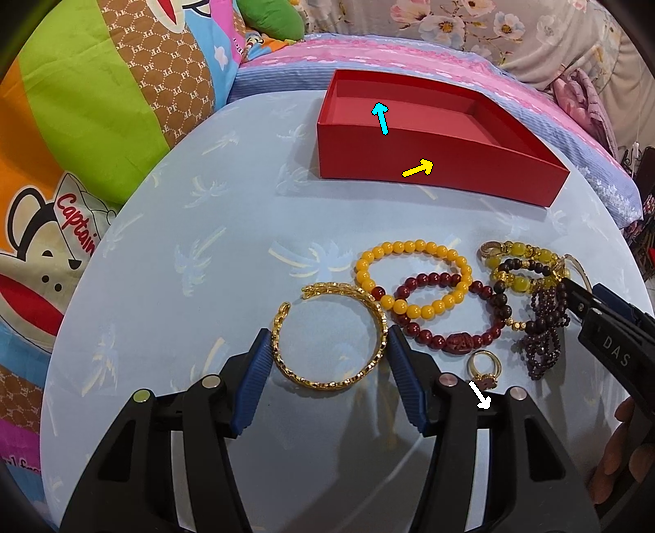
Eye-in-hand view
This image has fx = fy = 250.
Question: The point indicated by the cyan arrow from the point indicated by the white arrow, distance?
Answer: 0.371 meters

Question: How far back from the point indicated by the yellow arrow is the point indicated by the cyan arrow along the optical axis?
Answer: 0.133 meters

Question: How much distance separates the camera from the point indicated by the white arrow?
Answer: 0.061 meters

